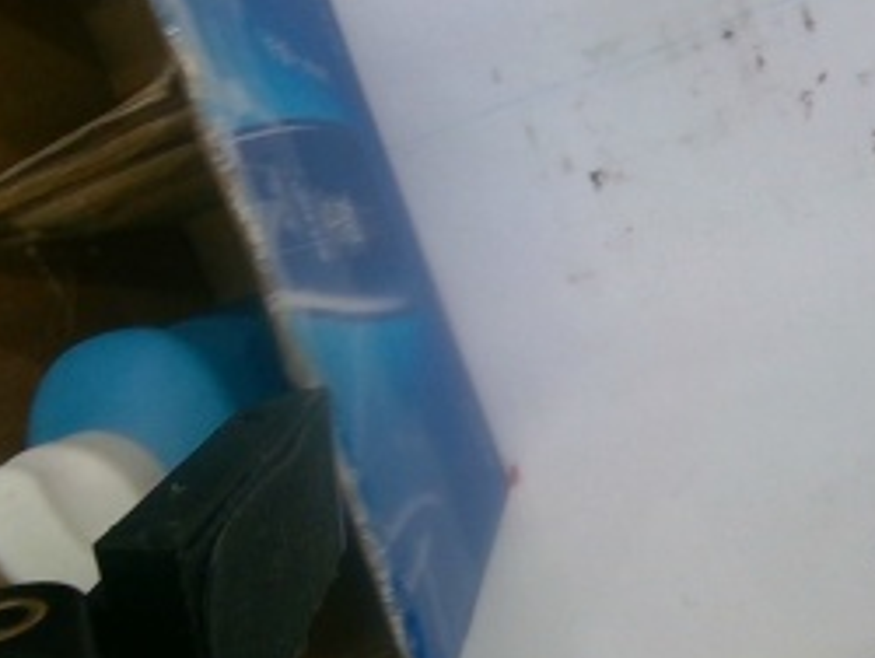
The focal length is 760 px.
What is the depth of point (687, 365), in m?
0.331
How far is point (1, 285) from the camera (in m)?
0.214
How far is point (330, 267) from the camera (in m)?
0.198
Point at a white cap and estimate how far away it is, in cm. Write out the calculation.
Position in the image: (40, 505)
Endpoints: (8, 574), (95, 431)
Size in the image = √((95 − 8)² + (574 − 431)²) = 167 px
Physical size ≈ 3.0 cm
Depth = focal length × physical size / size in the image = 760 × 3.0 / 167 = 13.7 cm
